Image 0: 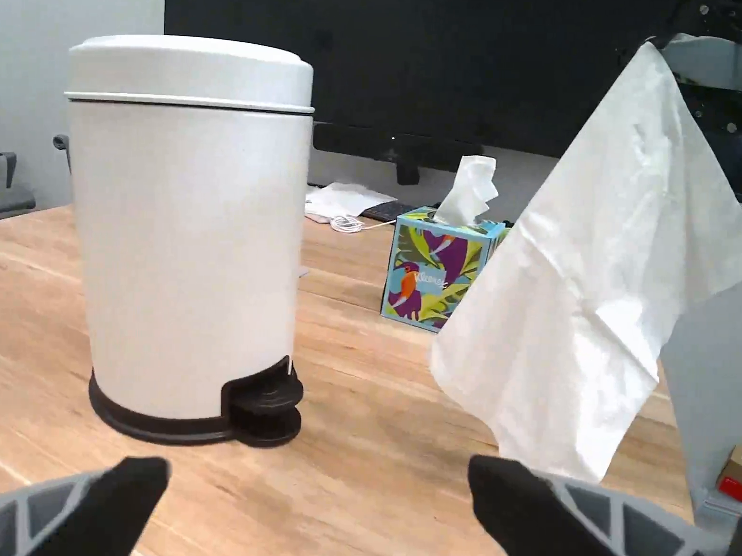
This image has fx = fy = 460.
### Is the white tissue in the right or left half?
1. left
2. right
2

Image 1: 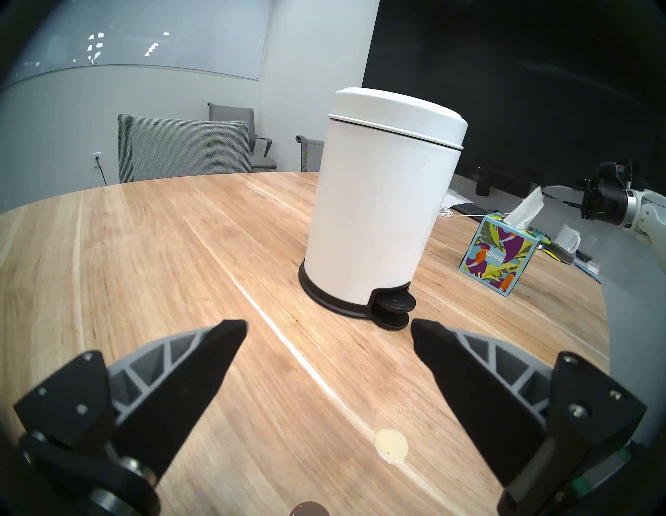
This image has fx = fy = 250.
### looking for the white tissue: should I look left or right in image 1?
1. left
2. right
2

